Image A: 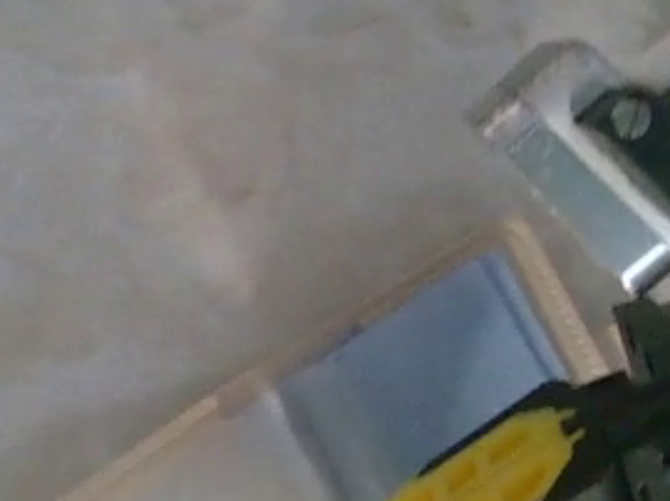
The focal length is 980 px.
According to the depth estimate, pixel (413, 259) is 0.26 metres from the camera.
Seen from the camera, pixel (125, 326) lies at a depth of 0.22 metres.
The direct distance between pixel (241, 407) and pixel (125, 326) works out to 0.03 metres.
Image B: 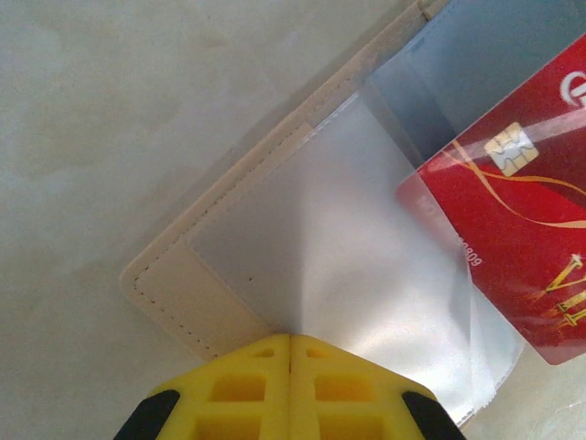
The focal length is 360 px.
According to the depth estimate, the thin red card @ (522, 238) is 0.09 metres from the camera.
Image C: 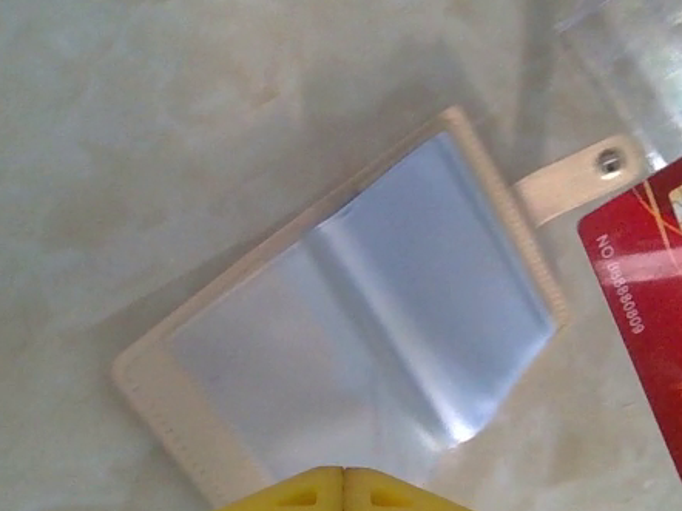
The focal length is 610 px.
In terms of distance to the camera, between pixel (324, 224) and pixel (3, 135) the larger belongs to pixel (324, 224).
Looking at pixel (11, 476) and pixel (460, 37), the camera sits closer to pixel (11, 476).
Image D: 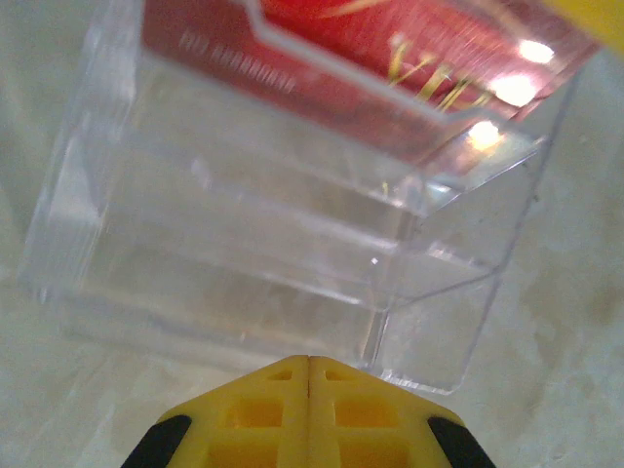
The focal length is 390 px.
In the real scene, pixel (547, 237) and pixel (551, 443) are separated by 0.09 metres, point to point.
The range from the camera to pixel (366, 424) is 0.07 metres.
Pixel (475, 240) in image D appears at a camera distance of 0.16 metres.
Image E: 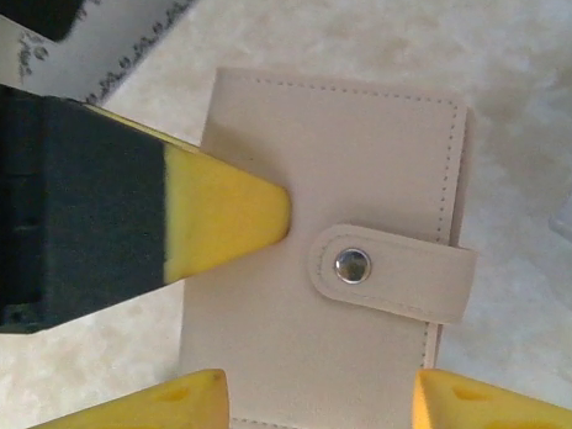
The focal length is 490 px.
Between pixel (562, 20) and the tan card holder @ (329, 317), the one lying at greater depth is pixel (562, 20).
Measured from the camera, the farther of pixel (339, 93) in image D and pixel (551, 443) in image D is pixel (551, 443) in image D.
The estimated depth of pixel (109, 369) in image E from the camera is 0.38 metres.
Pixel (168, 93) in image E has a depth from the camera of 0.49 metres.
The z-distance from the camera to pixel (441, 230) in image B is 0.10 metres.
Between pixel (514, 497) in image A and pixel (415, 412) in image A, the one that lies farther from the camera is pixel (415, 412) in image A.
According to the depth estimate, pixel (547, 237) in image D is 0.17 metres from the camera.
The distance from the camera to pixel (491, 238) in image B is 0.09 metres.
